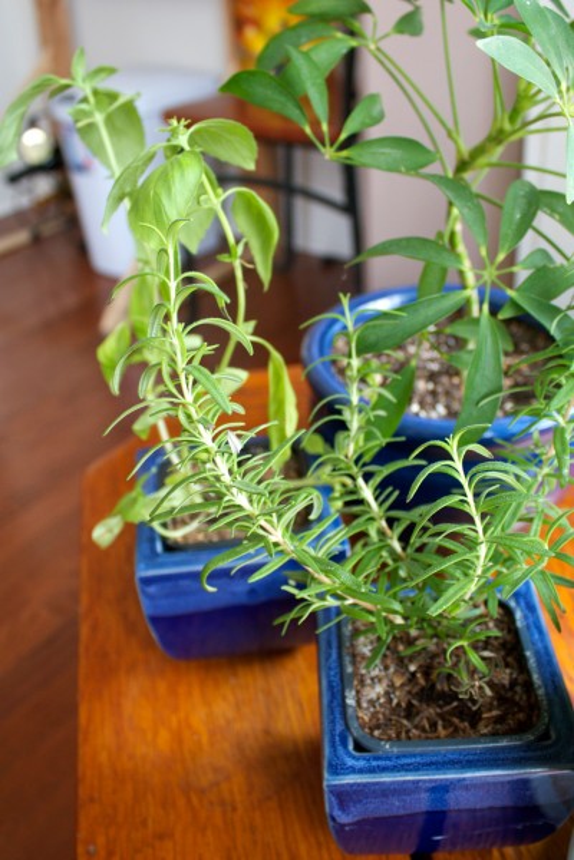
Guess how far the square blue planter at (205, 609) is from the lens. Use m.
0.90
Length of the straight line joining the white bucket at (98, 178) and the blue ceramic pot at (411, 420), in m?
1.87
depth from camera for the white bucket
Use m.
2.65
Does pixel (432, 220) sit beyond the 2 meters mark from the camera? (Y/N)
N
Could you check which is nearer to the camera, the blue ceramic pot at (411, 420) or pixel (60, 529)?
blue ceramic pot at (411, 420)
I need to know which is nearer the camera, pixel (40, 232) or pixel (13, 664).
pixel (13, 664)
